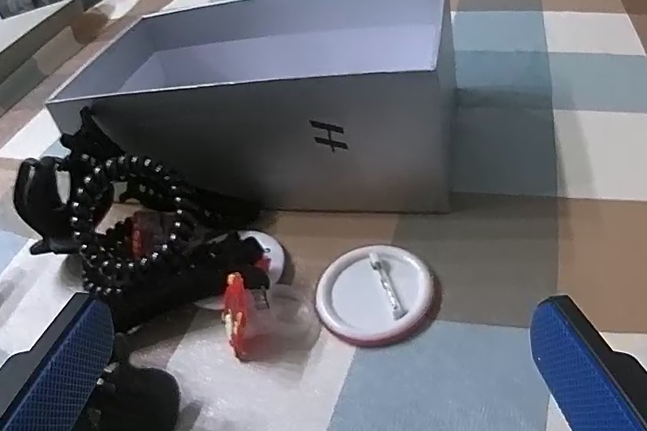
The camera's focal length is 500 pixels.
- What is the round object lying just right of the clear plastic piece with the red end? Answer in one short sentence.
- It is a pin badge lying face down.
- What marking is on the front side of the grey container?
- Black strokes resembling a slanted H
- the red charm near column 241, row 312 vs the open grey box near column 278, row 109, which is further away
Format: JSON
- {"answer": "open grey box"}
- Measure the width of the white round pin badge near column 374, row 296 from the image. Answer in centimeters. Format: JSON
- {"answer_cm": 4.2}
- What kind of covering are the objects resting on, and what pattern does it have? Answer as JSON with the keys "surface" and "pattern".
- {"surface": "cloth", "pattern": "checked"}
